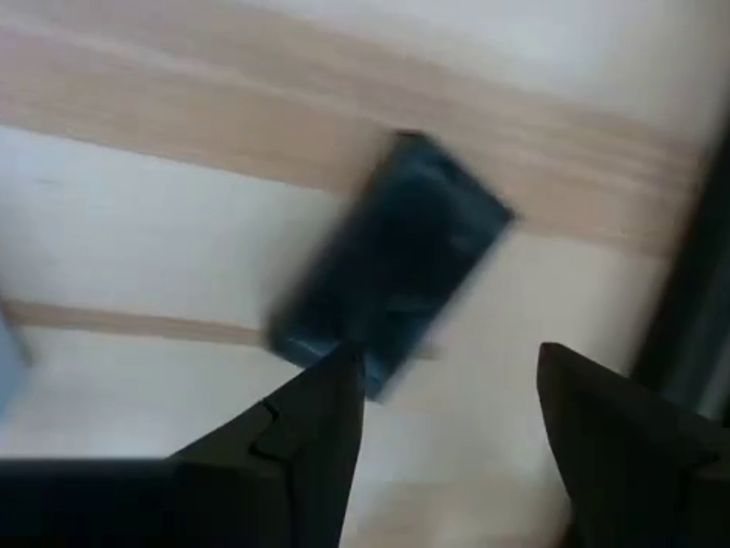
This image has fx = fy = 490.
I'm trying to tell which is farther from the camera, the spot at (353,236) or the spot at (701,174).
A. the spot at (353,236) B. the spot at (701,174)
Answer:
B. the spot at (701,174)
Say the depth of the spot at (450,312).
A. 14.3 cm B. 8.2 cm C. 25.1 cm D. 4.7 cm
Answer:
A. 14.3 cm
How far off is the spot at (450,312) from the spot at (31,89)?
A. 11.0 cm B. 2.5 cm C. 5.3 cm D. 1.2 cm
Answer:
A. 11.0 cm
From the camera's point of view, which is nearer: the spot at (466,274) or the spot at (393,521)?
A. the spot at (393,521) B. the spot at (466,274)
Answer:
B. the spot at (466,274)
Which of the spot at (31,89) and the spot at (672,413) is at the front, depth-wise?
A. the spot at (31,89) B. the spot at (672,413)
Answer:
B. the spot at (672,413)
